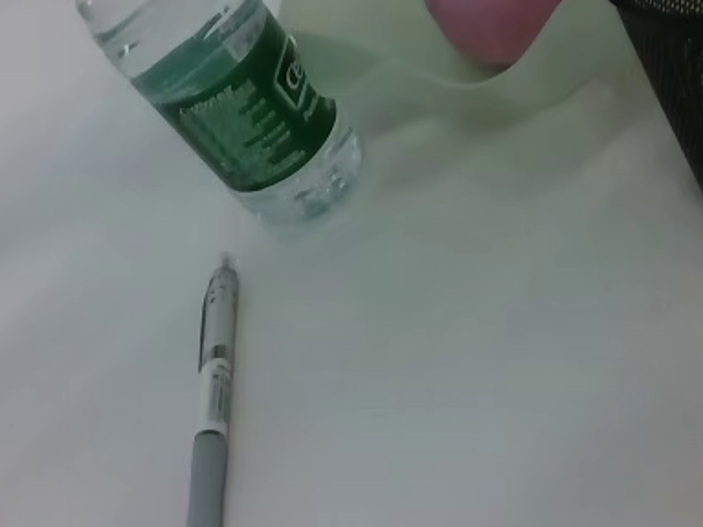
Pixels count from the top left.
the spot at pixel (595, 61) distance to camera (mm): 412
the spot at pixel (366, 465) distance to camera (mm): 374
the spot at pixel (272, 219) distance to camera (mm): 475
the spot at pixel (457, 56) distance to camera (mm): 472
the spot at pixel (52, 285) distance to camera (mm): 548
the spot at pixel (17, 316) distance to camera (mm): 547
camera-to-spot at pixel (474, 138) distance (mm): 450
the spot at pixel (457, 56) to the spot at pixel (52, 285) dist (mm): 227
